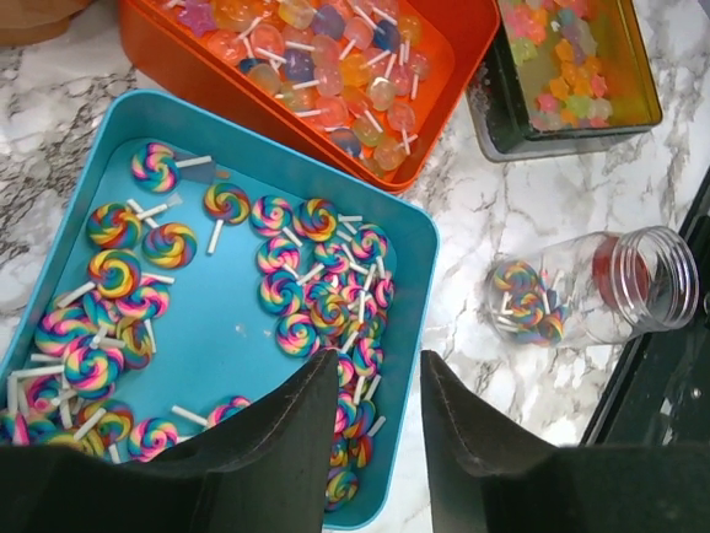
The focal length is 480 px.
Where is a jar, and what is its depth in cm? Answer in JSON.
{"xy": [602, 287], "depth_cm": 27.8}
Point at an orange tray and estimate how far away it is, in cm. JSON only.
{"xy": [160, 46], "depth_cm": 24.7}
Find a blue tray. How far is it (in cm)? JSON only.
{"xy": [219, 350], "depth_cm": 27.5}
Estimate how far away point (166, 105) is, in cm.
23.2
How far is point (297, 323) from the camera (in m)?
0.291
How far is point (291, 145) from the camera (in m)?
0.277
